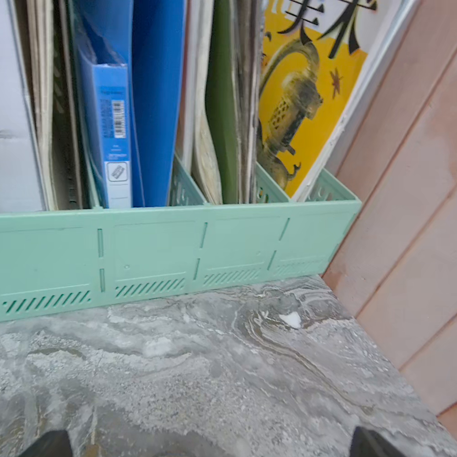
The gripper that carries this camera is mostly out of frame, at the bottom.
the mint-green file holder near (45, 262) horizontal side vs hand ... left
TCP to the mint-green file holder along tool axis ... 13.4 centimetres
